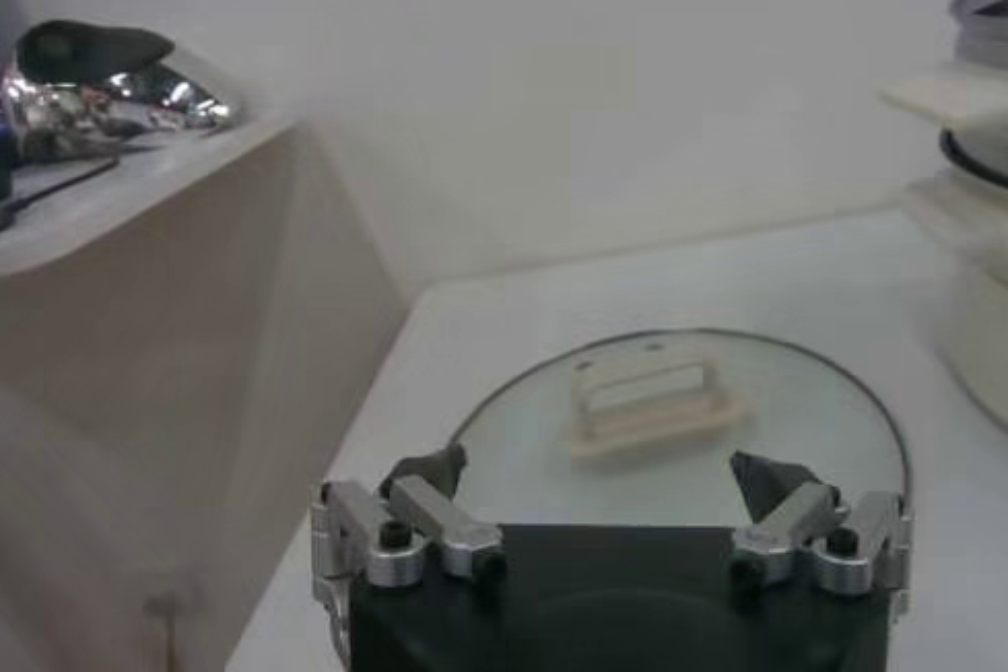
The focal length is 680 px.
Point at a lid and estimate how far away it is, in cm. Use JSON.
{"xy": [600, 442], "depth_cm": 39.2}
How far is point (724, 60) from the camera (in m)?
0.615
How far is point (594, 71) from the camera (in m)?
0.625
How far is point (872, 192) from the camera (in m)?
0.662
